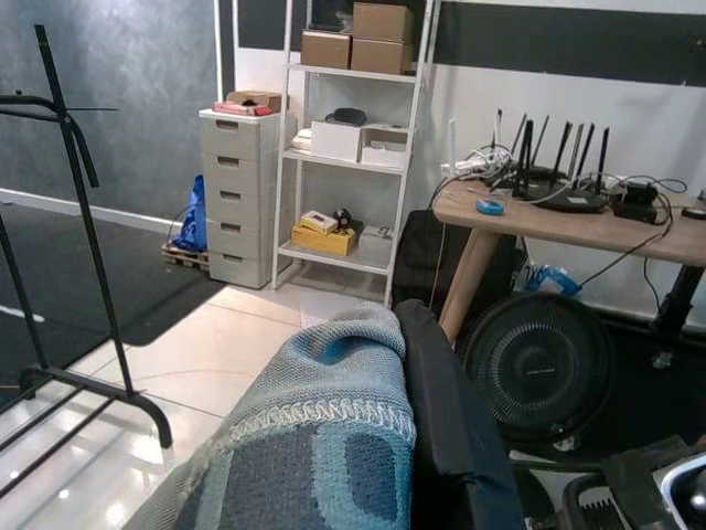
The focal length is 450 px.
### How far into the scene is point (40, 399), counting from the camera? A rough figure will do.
I'd say 122 centimeters.

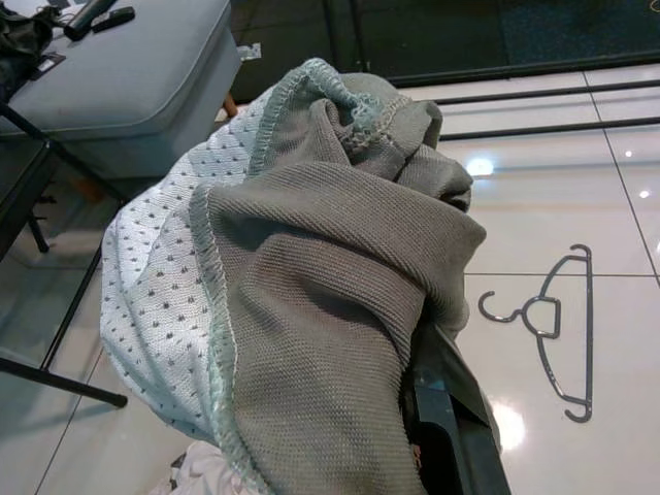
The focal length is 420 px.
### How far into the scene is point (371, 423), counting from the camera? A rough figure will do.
I'd say 7 centimeters.

